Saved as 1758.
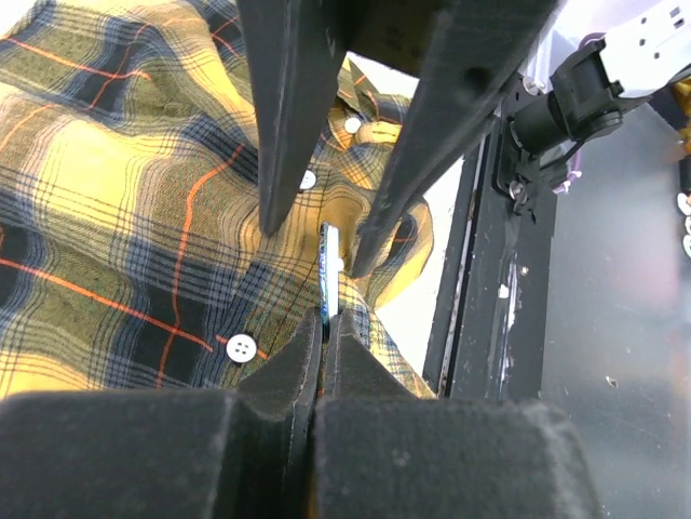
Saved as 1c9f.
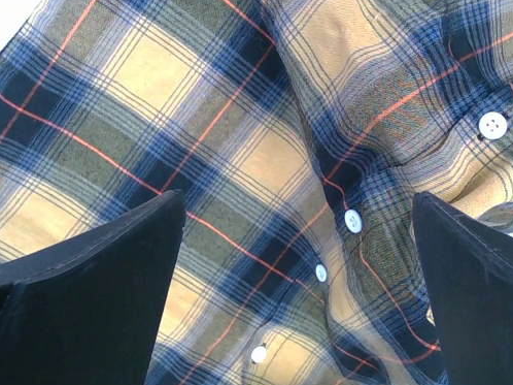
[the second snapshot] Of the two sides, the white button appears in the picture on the right.
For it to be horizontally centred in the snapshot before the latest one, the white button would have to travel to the right.
